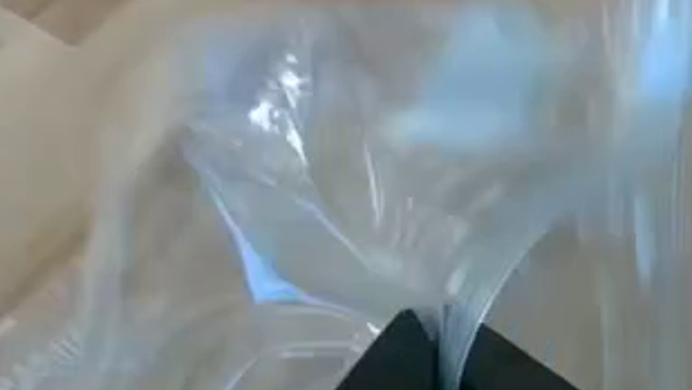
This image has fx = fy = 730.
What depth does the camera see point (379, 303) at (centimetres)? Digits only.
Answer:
23.3
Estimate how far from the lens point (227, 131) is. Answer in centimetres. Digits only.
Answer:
26.8
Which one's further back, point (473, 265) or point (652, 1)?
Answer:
point (652, 1)
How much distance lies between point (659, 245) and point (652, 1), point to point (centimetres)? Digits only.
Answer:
11.7
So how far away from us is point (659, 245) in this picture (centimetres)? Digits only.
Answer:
24.5
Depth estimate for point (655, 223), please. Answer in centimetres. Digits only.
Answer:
24.9
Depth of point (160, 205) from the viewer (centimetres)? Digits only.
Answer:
25.2
